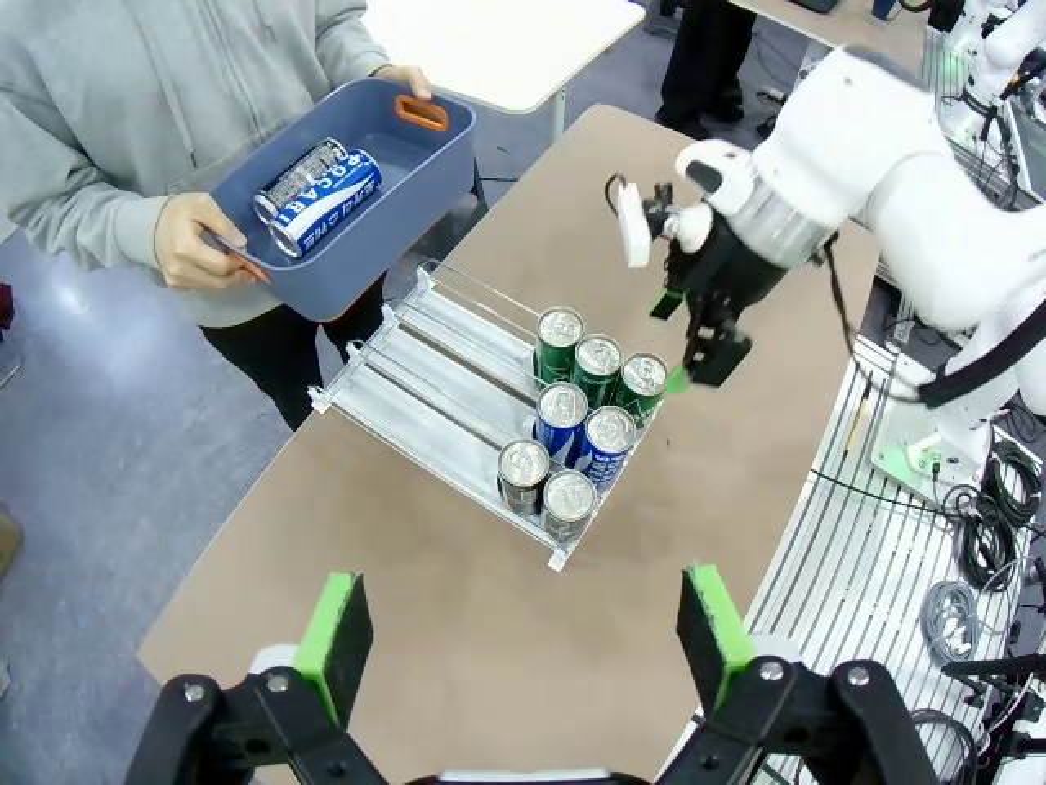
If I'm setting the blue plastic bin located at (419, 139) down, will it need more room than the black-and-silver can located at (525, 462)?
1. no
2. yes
2.
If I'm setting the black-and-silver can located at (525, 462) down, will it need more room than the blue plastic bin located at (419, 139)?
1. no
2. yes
1.
